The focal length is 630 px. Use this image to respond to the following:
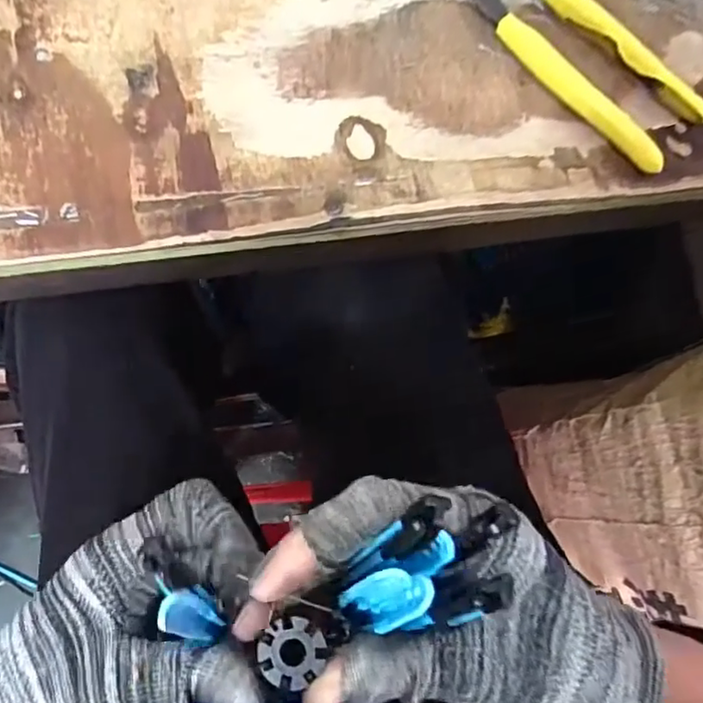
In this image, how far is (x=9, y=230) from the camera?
28.6 centimetres

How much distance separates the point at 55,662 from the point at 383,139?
27.5 centimetres

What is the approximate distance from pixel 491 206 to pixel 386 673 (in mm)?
230

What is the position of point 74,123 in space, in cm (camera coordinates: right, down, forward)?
(-13.5, -11.0, 30.4)

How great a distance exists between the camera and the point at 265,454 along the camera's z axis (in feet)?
1.398

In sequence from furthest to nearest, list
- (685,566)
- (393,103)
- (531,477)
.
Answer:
(531,477) > (685,566) > (393,103)

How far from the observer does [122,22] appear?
0.319 metres

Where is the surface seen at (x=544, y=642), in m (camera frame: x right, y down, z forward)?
(0.061, 0.094, 0.200)

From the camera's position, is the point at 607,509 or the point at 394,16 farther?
the point at 607,509

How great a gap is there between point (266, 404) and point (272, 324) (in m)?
0.055

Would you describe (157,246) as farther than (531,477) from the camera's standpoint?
No

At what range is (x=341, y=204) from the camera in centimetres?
31.8

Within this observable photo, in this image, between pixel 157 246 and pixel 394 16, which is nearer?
pixel 157 246

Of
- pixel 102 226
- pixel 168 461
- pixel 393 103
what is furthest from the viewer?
pixel 168 461

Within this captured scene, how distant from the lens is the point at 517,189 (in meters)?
0.333

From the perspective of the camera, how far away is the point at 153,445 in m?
0.397

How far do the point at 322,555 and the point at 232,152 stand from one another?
0.212 metres

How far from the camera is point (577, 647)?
0.672ft

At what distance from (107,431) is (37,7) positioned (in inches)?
9.01

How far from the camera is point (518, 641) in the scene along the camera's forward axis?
196 mm

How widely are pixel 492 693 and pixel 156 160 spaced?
26.8 centimetres

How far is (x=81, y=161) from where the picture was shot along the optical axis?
0.983 ft

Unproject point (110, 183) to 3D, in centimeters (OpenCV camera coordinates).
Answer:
(-11.6, -8.0, 29.9)
